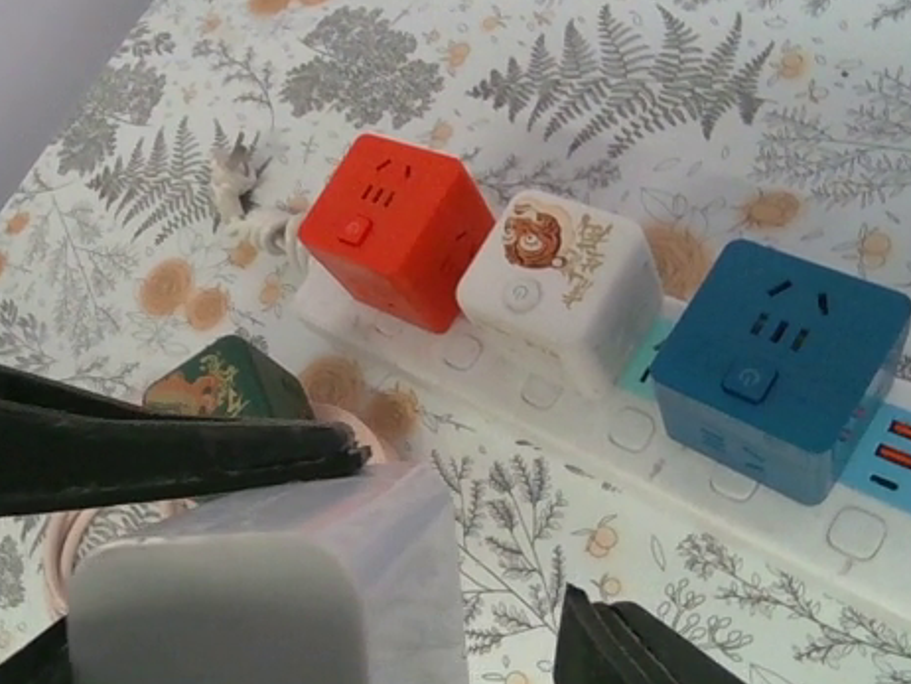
**Question:** Moving the center of a region of interest from the white plug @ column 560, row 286 over to the green cube @ column 229, row 385, is the horizontal move to the left or right?
**Answer:** left

**Question:** If a perception system reported the green cube @ column 229, row 385's side relative to the gripper in the camera view with left and right swapped by a bug, which side would it report, left or right?
**Answer:** right

**Question:** If the picture were mirrored horizontally, on which side of the white plug would the red cube @ column 397, row 223 show up, left or right?
**Answer:** right

**Question:** With y measured upward from the image's bottom edge, is the y of the green cube @ column 229, row 385 greater than the y of the red cube @ column 397, row 223?
**Answer:** no

